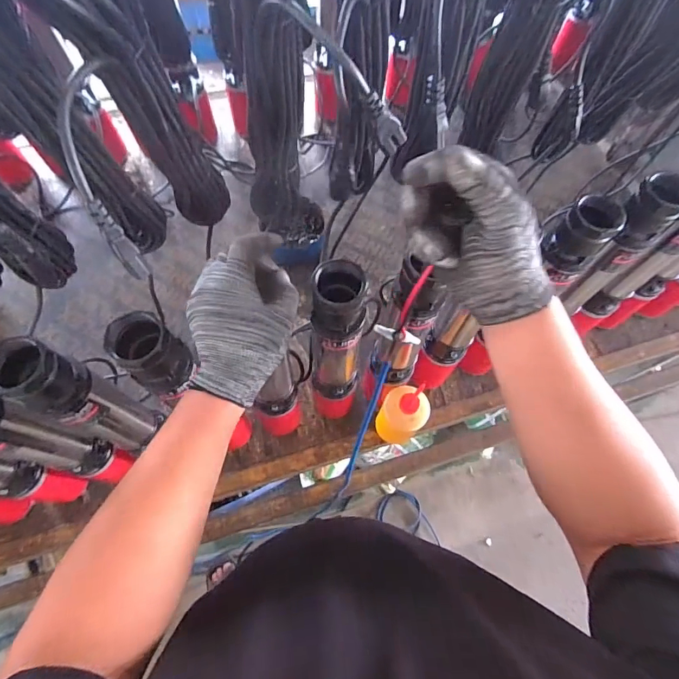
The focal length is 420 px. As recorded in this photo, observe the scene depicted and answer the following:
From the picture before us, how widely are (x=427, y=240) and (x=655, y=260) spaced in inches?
20.04

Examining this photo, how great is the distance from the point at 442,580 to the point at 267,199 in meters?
0.461

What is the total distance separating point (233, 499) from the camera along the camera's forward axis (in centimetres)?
138.6

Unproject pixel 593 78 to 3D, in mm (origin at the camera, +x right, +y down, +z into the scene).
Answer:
(307, -316, 510)

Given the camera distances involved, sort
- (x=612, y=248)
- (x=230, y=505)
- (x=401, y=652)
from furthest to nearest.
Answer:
1. (x=230, y=505)
2. (x=612, y=248)
3. (x=401, y=652)

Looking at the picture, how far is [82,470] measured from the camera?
0.617 m

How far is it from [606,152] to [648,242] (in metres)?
0.751

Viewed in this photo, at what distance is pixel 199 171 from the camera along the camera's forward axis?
48.1cm

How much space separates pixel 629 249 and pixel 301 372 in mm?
520

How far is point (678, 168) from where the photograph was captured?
1.052 m

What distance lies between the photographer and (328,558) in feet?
1.354

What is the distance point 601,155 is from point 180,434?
49.22 inches

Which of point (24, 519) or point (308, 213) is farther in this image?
point (308, 213)

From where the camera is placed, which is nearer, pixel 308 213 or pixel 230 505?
pixel 308 213

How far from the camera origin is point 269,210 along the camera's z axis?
0.558 metres

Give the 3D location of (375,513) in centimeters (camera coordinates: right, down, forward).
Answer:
(12.6, 60.5, 146.7)

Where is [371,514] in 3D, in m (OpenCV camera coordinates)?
(0.112, 0.607, 1.462)

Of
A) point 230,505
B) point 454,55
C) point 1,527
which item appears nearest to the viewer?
point 454,55

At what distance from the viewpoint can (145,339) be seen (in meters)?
0.438

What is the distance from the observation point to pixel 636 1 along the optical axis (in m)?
0.440

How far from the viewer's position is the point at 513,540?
4.583 ft

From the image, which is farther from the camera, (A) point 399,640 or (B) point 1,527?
(B) point 1,527

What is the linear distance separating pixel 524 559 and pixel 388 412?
3.399ft
